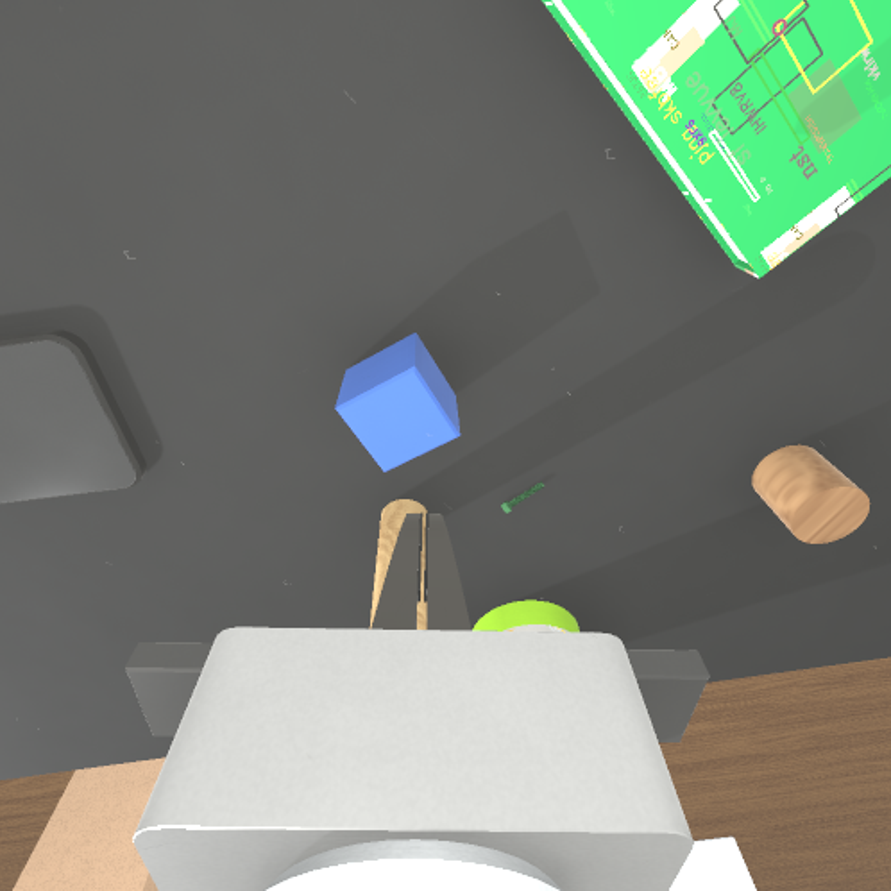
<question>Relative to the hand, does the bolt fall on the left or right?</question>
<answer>Right.</answer>
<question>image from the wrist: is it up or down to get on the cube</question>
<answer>Up.</answer>
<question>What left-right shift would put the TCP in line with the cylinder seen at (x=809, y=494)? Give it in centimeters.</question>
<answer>Right 15.8 cm.</answer>
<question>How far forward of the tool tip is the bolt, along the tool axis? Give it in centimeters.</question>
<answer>7.7 cm.</answer>
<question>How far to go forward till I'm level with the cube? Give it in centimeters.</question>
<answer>4.6 cm.</answer>
